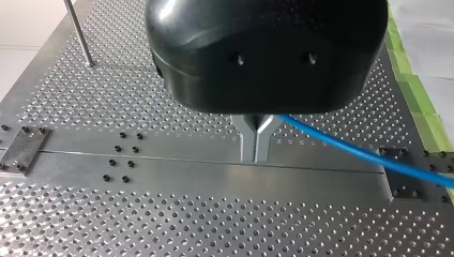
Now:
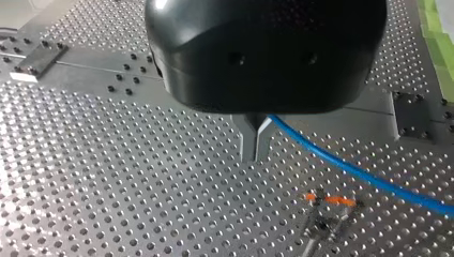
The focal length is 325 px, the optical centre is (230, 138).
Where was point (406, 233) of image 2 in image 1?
out of view
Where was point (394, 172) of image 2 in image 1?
[395, 240]
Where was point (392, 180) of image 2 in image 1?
[395, 248]
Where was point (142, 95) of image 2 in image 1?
[141, 181]
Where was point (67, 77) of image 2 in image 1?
[58, 169]
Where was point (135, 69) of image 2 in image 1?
[127, 150]
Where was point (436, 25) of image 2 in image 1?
[405, 66]
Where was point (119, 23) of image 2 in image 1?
[100, 94]
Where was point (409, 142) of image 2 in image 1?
[403, 204]
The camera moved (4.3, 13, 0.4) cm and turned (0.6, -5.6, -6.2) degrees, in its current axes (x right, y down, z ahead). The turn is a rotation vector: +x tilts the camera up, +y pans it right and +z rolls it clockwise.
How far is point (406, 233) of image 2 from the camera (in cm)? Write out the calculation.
Same point in image 1: out of view, so can't triangulate
Depth ≈ 38.0 cm
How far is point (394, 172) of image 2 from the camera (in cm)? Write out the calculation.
Same point in image 1: (395, 240)
Lens distortion: small
Corrected for the turn = (395, 240) rotated by (-0.6, 5.6, 6.2) degrees = (425, 270)
Shift in y = 270 − 172 = 98 px
Pixels from centre = 270 − 138 = 132 px
Depth = (focal length × move down − pixels from centre × move ahead) / shift = (325 × 13 − 132 × 0.4) / 98 = (4225 − 52.8) / 98 = 4172.2 / 98 = 42.6 cm
